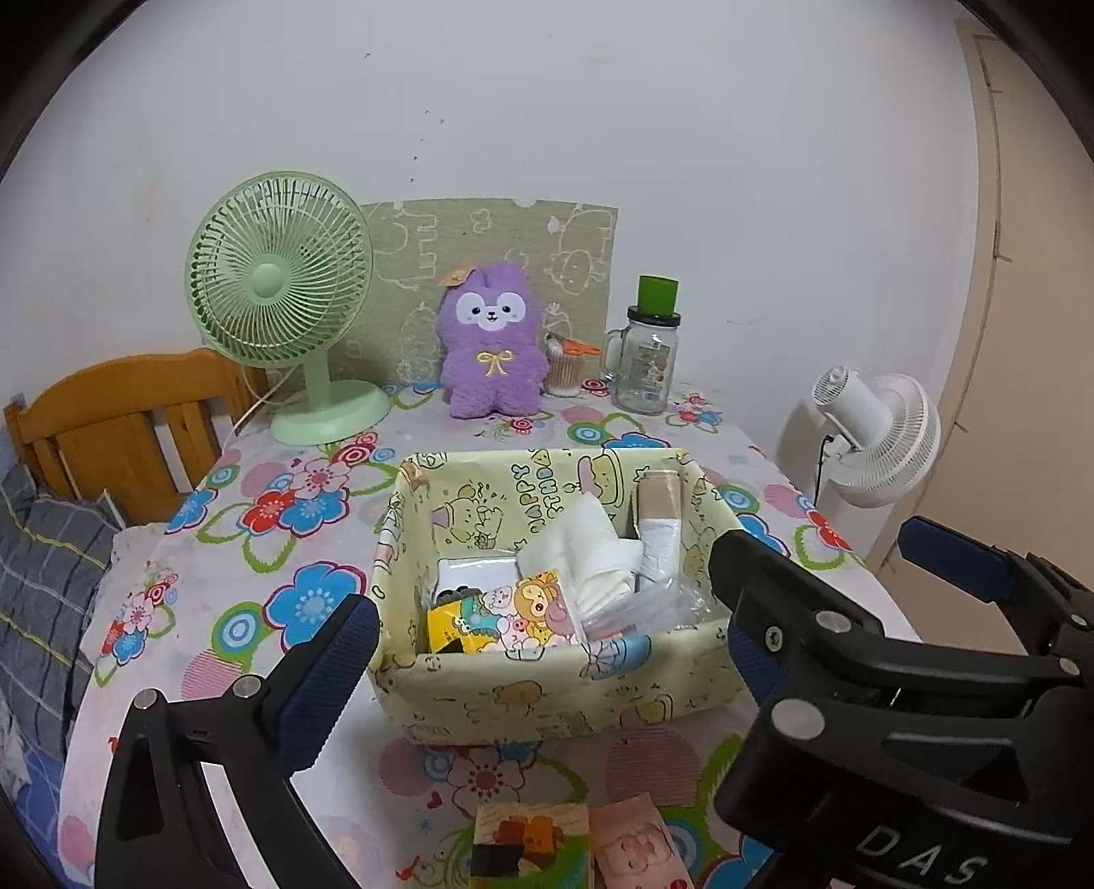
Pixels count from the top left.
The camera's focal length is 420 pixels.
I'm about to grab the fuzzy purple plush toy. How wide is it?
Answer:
Approx. 4.8 in
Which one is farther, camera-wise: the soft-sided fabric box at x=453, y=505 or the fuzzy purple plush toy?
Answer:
The fuzzy purple plush toy
